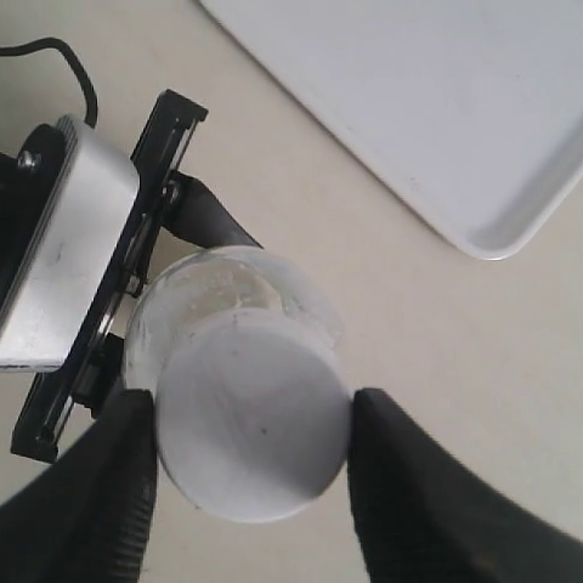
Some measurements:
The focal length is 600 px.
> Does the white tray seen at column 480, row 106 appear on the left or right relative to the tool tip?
Right.
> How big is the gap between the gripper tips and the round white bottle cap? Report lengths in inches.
0.3 inches.
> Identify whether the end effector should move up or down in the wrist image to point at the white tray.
Up.
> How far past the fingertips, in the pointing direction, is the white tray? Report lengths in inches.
11.2 inches.
